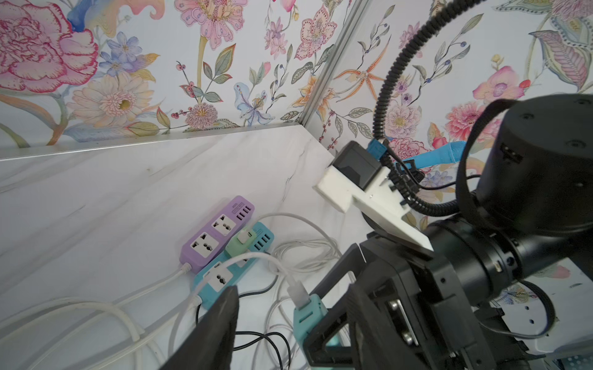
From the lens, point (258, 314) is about 33.9 centimeters away.
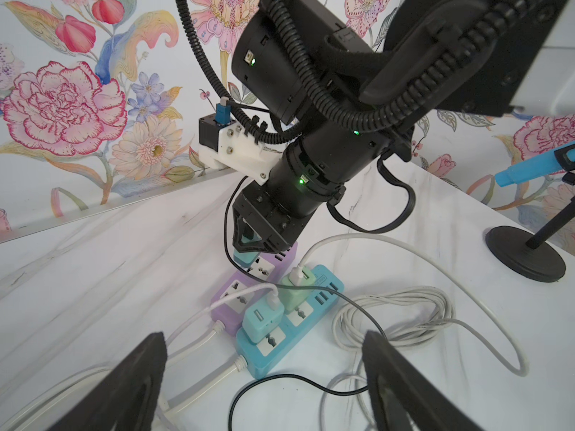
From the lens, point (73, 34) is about 29.3 centimeters away.
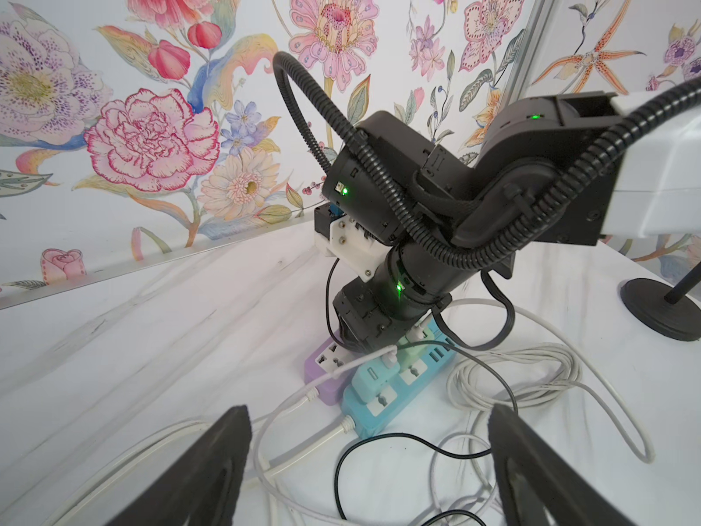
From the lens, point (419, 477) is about 28.7 centimeters away.
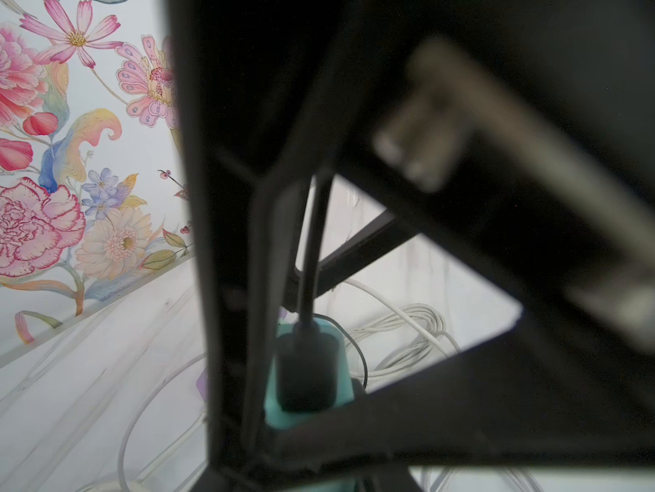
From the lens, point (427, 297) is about 45.5 centimeters away.
